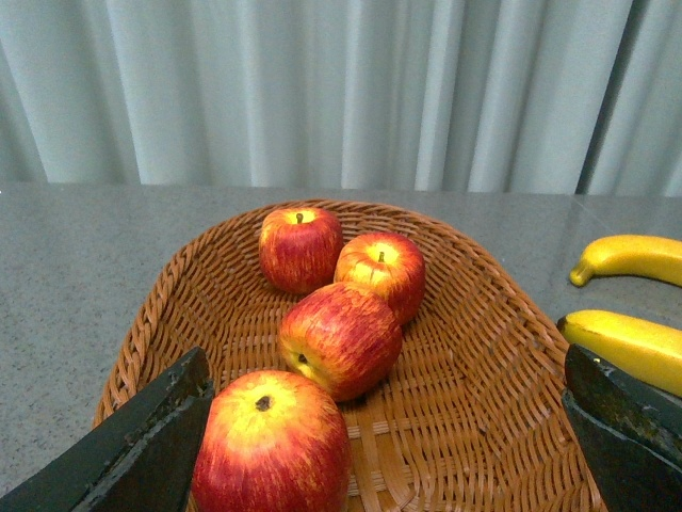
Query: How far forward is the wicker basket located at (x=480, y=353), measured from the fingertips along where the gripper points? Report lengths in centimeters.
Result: About 13.5 cm.
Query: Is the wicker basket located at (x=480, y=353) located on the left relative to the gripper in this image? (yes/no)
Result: No.
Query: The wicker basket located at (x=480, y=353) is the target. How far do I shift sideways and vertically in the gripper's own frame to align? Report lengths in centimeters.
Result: 8.3 cm to the right, then 12.2 cm down.
